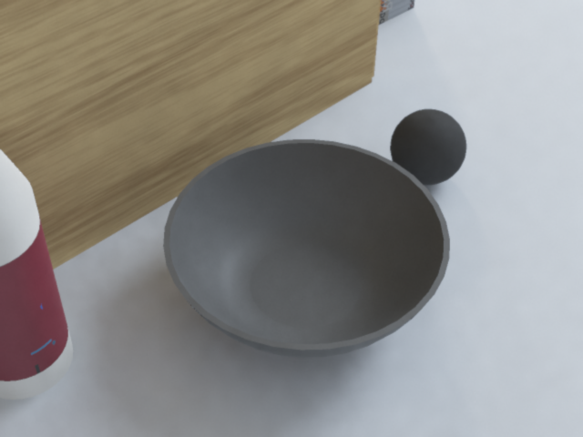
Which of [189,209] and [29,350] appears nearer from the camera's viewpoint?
[29,350]

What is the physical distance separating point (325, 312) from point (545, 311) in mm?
112

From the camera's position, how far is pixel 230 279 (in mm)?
494

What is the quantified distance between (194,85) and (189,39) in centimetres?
2.9

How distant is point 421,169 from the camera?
0.527 meters

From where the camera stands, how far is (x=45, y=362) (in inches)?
17.36

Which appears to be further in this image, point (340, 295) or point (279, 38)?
point (279, 38)

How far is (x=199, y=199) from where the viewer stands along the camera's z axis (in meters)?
0.495

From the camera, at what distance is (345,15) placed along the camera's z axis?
55.9 centimetres

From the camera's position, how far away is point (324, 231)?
1.704 feet

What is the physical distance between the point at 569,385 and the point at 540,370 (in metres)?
0.015

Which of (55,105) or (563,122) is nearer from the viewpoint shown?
(55,105)

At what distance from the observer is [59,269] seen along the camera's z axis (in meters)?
0.506

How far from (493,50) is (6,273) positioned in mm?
379

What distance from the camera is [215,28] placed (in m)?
0.489

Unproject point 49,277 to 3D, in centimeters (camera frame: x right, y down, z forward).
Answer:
(-10.5, 2.6, 42.0)

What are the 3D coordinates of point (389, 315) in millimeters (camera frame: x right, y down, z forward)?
(47, 47, 468)
